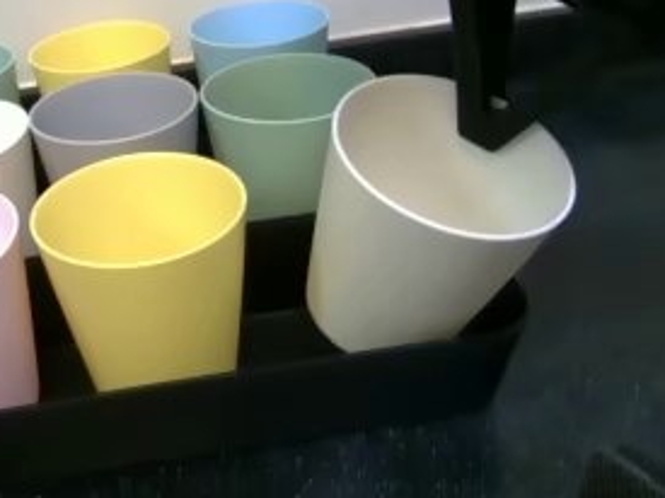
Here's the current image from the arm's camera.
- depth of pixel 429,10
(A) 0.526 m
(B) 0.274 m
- A
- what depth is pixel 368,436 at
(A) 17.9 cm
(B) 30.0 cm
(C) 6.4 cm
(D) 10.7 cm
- B
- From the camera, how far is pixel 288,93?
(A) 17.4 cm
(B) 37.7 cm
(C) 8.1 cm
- B
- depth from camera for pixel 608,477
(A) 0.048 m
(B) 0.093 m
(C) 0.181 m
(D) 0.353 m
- B
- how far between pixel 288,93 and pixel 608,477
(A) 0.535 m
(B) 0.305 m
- B
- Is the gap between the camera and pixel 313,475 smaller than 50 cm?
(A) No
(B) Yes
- B
